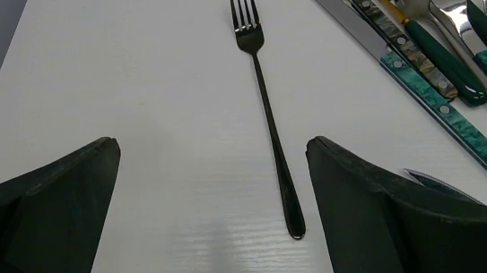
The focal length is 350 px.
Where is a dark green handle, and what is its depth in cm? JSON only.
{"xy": [472, 91], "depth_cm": 23.7}
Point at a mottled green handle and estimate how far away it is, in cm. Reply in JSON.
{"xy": [372, 14], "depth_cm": 28.7}
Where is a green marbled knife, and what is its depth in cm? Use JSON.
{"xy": [468, 136], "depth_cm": 22.6}
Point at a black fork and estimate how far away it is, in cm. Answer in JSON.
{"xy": [249, 32], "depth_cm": 30.4}
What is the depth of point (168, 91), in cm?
29.4
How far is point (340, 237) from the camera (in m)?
0.11
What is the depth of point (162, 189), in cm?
25.5
